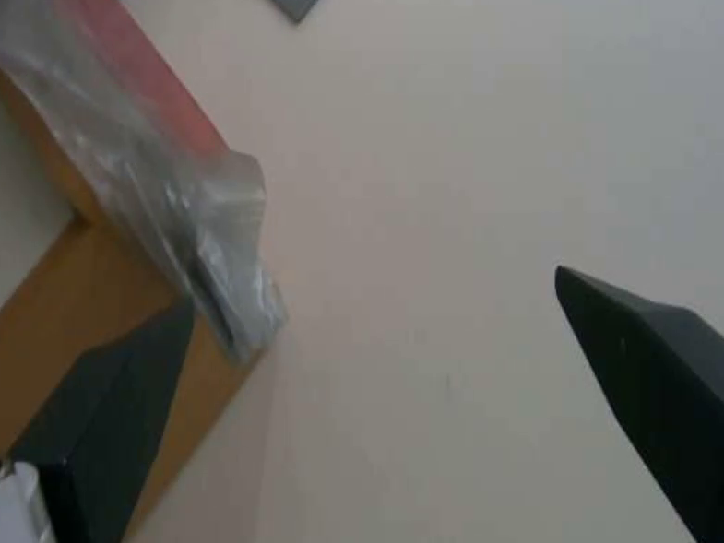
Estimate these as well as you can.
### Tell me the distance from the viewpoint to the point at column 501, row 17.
0.589 meters

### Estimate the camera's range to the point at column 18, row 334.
0.235 meters

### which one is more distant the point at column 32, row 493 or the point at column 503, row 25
the point at column 503, row 25

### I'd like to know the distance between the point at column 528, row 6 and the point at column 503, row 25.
0.038 meters

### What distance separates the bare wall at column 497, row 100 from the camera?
0.566 meters

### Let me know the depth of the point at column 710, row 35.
0.549 meters

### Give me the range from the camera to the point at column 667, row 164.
0.523 meters

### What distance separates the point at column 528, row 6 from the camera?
0.588 meters

